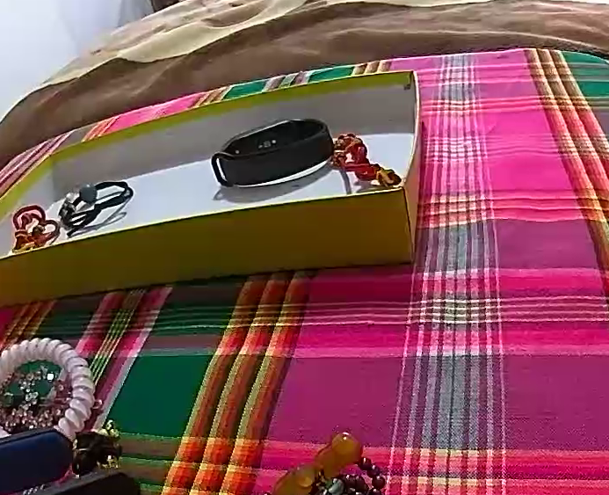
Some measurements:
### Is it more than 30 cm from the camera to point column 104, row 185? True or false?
true

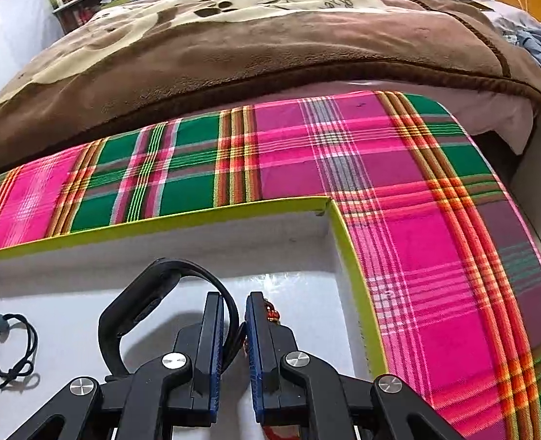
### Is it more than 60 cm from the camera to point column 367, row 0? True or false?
true

